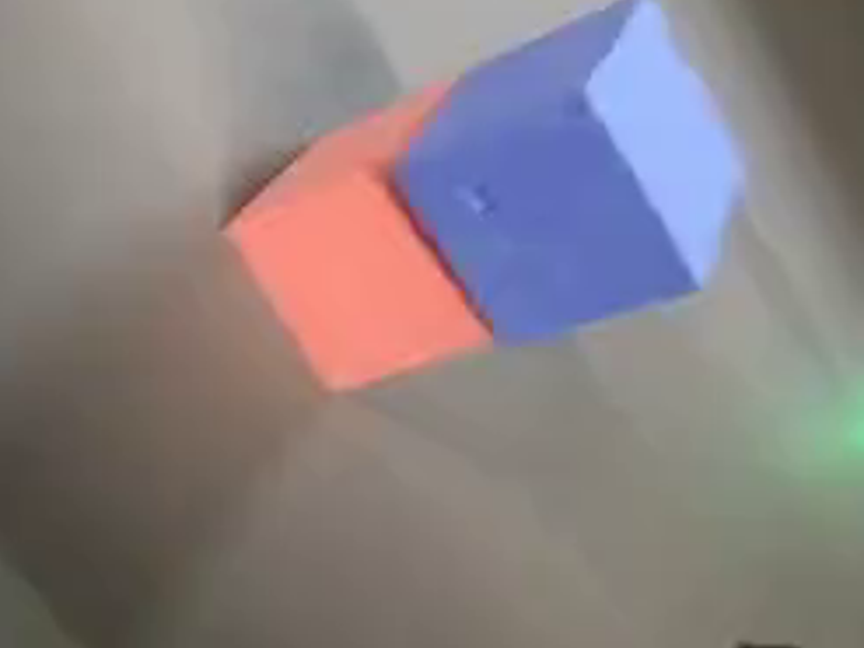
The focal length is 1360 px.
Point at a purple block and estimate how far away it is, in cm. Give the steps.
Pixel: (568, 180)
Opposite edges: (440, 251), (716, 113)
Size in the image = √((716 - 440)² + (251 - 113)²) = 309 px
Physical size ≈ 8.2 cm
Distance = focal length · physical size / size in the image = 1360 · 8.2 / 309 = 36.1 cm
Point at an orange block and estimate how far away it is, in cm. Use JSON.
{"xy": [358, 285], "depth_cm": 37.6}
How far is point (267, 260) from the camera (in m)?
0.386
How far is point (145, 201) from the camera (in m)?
0.365
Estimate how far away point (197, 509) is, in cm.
34.7
